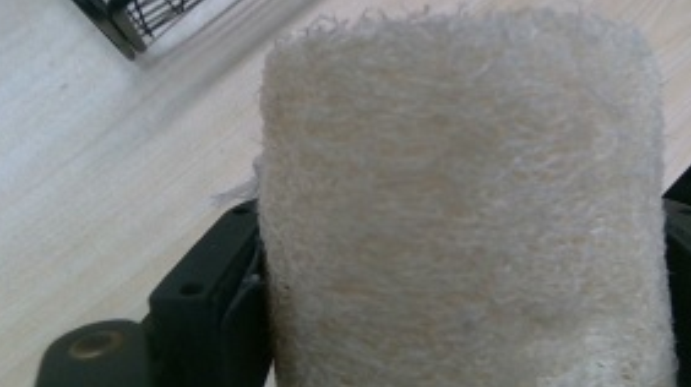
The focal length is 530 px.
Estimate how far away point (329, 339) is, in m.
0.071
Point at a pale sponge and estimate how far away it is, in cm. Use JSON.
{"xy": [461, 209], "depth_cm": 6.5}
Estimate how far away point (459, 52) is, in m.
0.063
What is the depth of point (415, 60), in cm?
6.3
